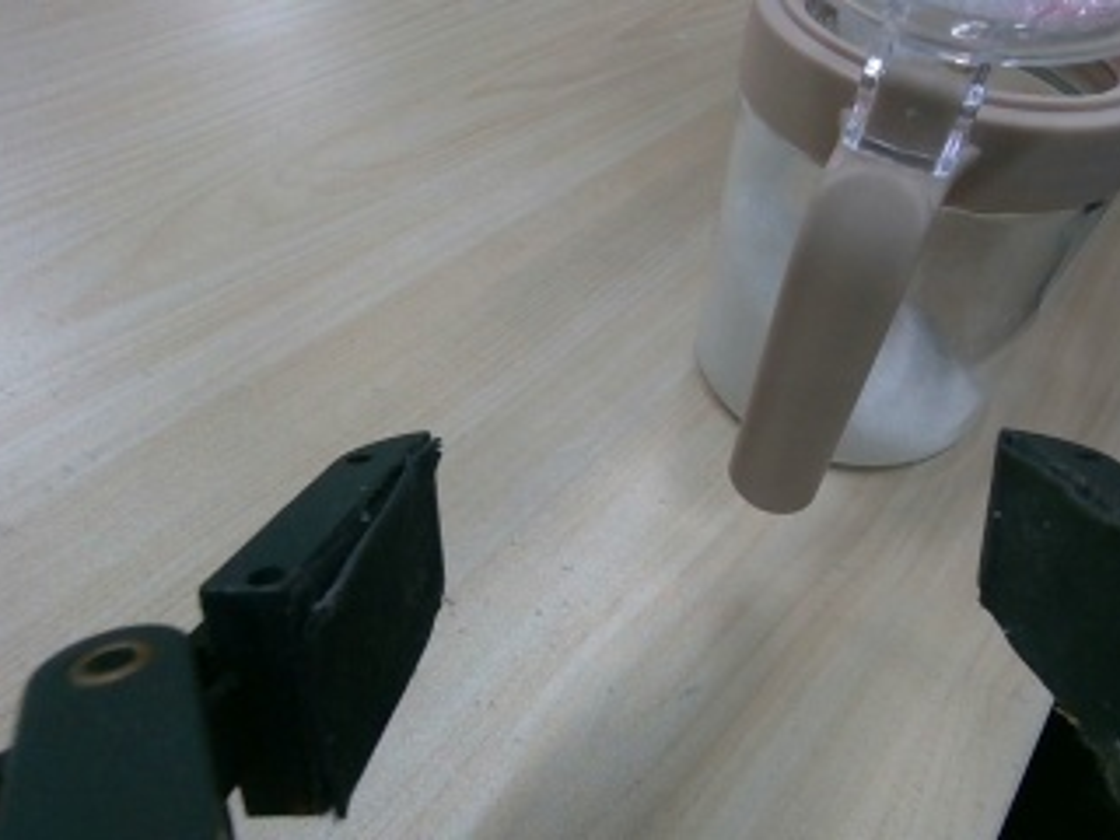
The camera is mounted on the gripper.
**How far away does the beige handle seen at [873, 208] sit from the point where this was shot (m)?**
0.109 m

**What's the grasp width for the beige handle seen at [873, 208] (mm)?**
17 mm

